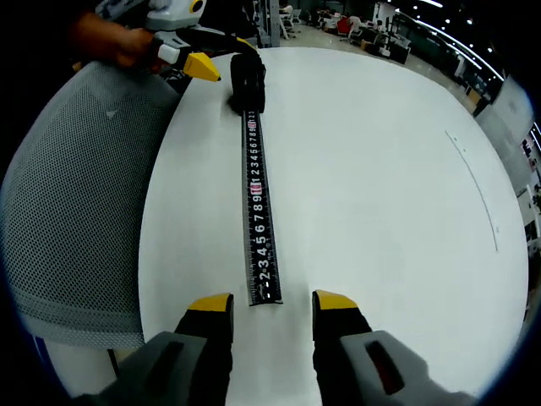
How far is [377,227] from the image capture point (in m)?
0.161

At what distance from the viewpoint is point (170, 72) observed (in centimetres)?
69.9

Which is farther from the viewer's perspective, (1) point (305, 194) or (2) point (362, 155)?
(2) point (362, 155)

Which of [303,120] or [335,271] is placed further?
[303,120]

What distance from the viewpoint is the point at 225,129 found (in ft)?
0.739

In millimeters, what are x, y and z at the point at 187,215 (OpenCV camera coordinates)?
(-91, 6, 174)

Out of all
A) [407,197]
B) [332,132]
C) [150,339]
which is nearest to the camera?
[150,339]

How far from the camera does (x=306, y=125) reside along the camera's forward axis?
0.222 m

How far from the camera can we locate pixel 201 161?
0.664ft

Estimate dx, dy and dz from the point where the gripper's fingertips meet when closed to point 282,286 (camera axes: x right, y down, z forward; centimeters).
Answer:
(0.4, 0.4, 1.8)

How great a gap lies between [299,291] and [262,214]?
7.5 centimetres

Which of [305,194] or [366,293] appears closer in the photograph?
[366,293]

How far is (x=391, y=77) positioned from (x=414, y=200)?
1.516 ft

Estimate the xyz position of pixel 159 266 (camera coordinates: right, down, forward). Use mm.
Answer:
(-118, 59, 151)

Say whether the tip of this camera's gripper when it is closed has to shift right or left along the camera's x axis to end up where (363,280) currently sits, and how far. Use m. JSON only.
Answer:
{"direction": "right", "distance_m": 0.079}

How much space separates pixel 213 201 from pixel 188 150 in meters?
0.097

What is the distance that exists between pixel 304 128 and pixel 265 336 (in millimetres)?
242

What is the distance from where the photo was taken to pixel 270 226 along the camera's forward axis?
0.153 meters

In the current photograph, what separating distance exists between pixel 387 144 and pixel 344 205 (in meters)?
0.136

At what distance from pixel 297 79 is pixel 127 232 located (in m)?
0.391

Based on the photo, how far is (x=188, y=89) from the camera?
0.994 feet

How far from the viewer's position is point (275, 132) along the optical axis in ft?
0.714

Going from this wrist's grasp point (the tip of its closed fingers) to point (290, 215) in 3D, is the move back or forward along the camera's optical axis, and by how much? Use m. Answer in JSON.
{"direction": "forward", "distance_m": 0.044}

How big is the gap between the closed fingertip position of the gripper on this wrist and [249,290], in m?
0.030

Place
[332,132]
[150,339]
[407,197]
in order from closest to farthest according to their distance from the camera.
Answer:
[150,339]
[407,197]
[332,132]

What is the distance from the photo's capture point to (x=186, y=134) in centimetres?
22.8

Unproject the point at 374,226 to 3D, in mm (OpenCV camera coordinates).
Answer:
(102, 17, 161)
